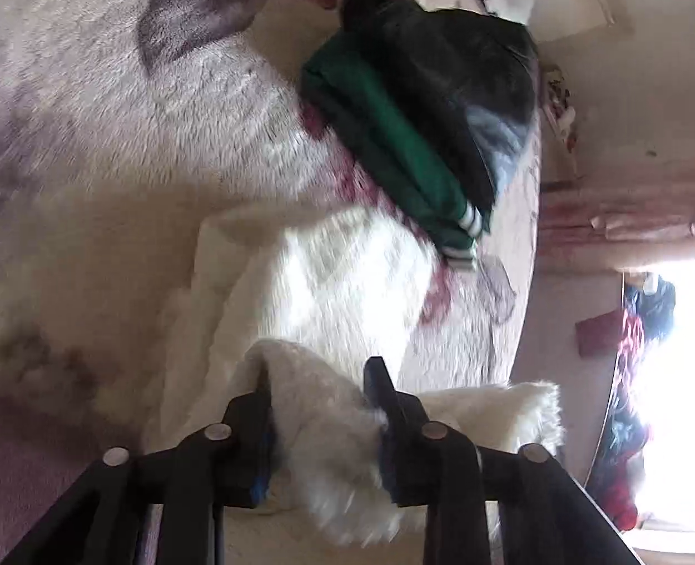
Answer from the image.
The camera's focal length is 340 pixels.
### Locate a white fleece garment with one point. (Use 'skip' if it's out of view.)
(332,300)

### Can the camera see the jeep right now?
Nope.

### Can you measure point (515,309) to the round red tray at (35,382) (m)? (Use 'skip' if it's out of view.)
skip

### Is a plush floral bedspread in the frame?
Yep.

